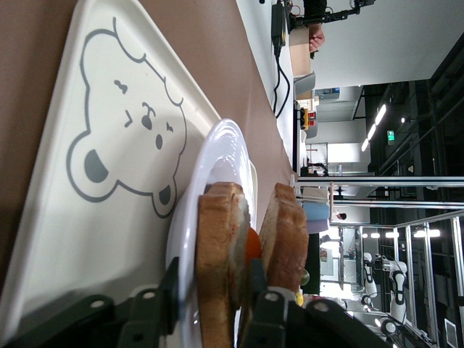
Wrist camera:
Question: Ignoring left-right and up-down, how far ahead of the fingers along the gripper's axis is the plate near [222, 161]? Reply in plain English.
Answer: The plate near [222, 161] lies ahead of the gripper tips, along the gripper axis, by 69 millimetres.

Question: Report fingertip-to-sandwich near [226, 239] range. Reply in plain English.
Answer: The gap from the gripper tips to the sandwich near [226, 239] is around 30 millimetres.

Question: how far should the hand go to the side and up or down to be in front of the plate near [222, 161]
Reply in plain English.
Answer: To face the plate near [222, 161] head-on, the hand should translate 1 millimetre right and 69 millimetres up.

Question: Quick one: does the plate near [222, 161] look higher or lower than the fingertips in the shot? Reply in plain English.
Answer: The plate near [222, 161] is higher in the shot.

